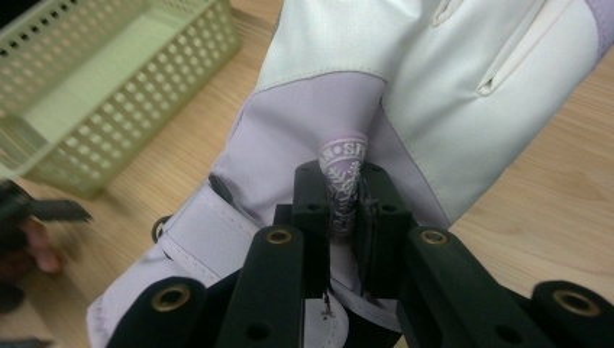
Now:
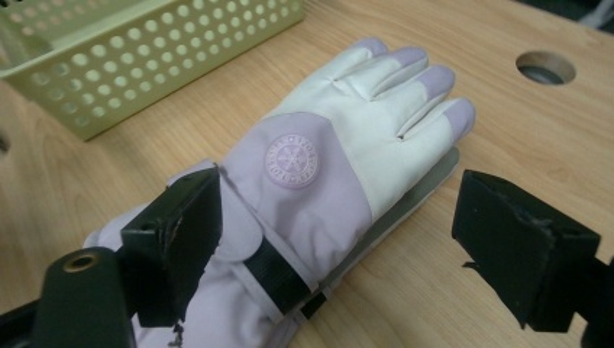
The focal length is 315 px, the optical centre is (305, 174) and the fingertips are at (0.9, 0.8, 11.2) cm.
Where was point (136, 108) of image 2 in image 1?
[124, 162]
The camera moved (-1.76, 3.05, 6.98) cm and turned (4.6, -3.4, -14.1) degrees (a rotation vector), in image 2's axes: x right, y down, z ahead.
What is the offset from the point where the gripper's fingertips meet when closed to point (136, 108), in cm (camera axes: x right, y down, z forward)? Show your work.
In image 1: (124, 162)
Lens distortion: small
Without the rotation = (124, 162) rotated by (-4.6, 3.4, 14.1) degrees = (154, 147)
Parallax in y = 147 - 108 = 39 px
Pixels from centre = 147 - 174 = -27 px
Depth = (focal length * move down - pixels from centre * move ahead) / parallax = (315 * 3.05 - (-27) * 6.98) / 39 = (960.75 - (-188.46)) / 39 = 1149.21 / 39 = 29.5 cm
Right of the camera = (x - centre x) * depth / focal length = (136 - 305) * 29.5 / 315 = -15.8 cm
Down from the camera = (y - centre y) * depth / focal length = (108 - 174) * 29.5 / 315 = -6.2 cm
Offset = (right, down, depth) - fingertips = (-15.8, -6.2, 29.5) - (0.9, 0.8, 11.2) = (-16.7, -7.0, 18.3) cm
Would closing now pinch that exact spot? no
